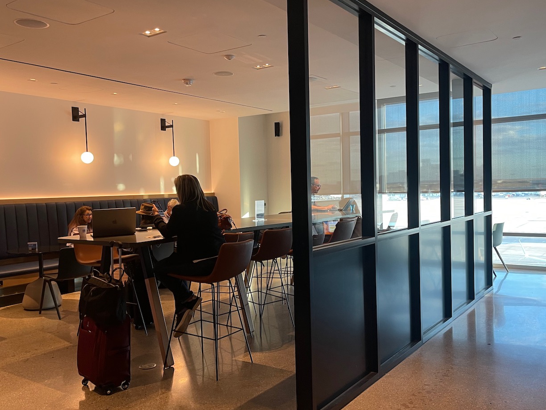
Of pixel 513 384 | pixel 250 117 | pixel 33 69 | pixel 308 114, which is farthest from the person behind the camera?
pixel 250 117

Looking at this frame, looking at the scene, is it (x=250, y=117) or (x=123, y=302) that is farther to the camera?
(x=250, y=117)

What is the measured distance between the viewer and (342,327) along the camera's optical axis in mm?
3167

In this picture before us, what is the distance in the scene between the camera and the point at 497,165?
7.66 m

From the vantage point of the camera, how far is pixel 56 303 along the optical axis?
18.2 feet

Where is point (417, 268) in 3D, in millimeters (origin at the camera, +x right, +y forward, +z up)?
(1242, 4109, -550)

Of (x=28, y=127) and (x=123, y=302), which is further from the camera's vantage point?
(x=28, y=127)

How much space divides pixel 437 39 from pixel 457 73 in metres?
1.08

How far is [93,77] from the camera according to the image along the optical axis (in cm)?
606

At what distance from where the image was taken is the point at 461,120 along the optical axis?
528 cm

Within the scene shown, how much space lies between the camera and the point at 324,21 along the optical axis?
10.9 feet

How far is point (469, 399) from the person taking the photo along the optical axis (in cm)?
307

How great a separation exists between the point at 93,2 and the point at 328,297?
277 centimetres

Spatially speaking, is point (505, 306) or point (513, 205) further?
point (513, 205)

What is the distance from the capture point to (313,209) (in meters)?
2.90

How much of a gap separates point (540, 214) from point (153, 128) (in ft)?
22.6

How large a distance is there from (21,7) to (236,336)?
129 inches

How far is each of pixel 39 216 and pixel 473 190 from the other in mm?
6004

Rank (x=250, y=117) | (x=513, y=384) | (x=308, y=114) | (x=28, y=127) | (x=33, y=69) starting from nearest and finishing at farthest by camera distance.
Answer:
1. (x=308, y=114)
2. (x=513, y=384)
3. (x=33, y=69)
4. (x=28, y=127)
5. (x=250, y=117)

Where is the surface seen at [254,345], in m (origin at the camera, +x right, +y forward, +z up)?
(-0.16, 4.28, -1.24)

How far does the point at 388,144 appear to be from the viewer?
3.82 meters

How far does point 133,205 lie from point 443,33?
245 inches

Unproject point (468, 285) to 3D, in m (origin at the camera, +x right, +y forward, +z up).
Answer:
(2.28, 5.52, -0.93)
